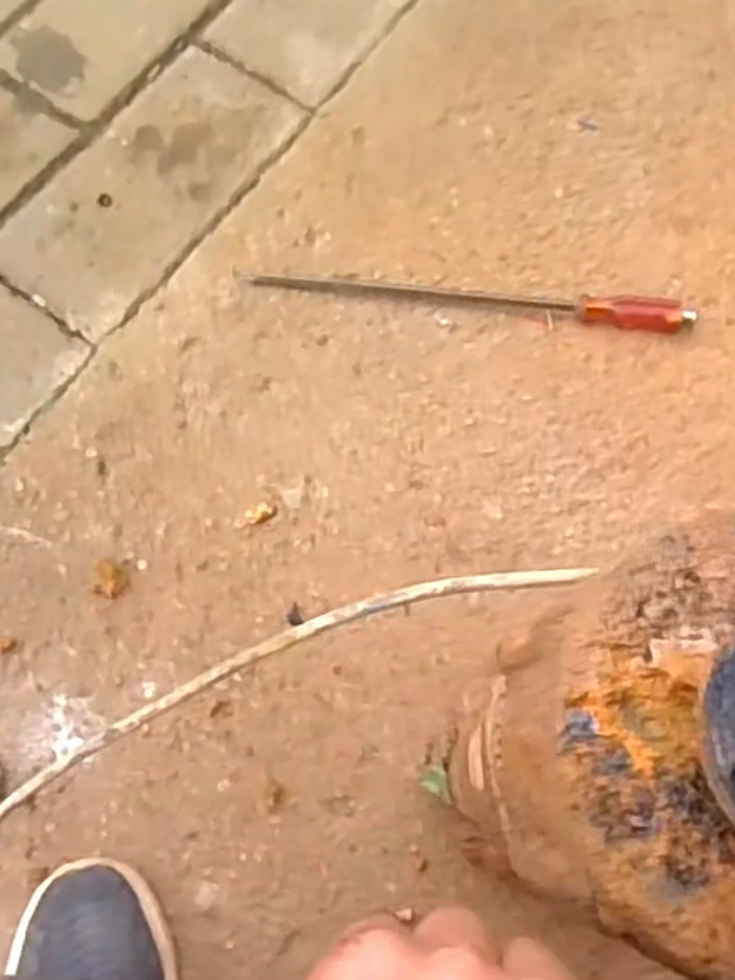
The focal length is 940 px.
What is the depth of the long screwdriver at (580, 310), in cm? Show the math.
Edges: (255, 277), (698, 319)
Real size across the view ≈ 35.6 cm
Apparent size = √((698 − 255)² + (319 − 277)²) = 445 px
Distance = focal length × real size ÷ apparent size = 940 × 35.6 ÷ 445 = 75.2 cm
